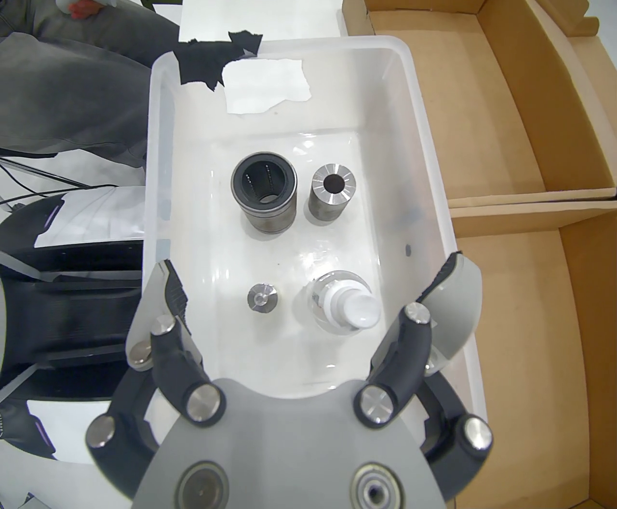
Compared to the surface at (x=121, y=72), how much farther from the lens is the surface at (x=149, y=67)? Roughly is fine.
6 centimetres
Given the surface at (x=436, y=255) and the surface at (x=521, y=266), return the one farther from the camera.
the surface at (x=521, y=266)
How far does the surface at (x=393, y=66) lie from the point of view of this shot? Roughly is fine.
18 centimetres
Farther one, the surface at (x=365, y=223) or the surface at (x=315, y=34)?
the surface at (x=315, y=34)
